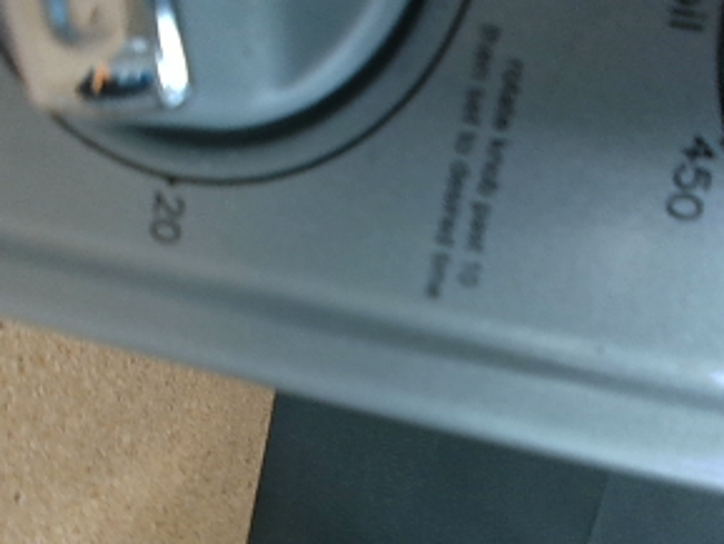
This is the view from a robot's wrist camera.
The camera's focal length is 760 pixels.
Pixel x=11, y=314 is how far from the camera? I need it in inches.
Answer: 2.8 in.
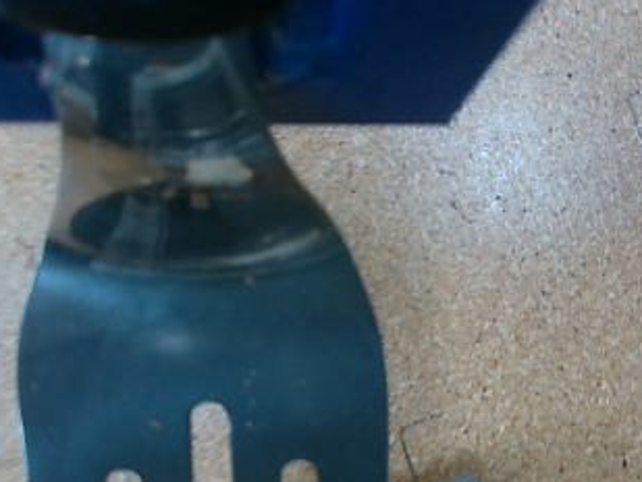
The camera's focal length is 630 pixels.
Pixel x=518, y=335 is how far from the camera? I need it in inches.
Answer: 8.2 in.
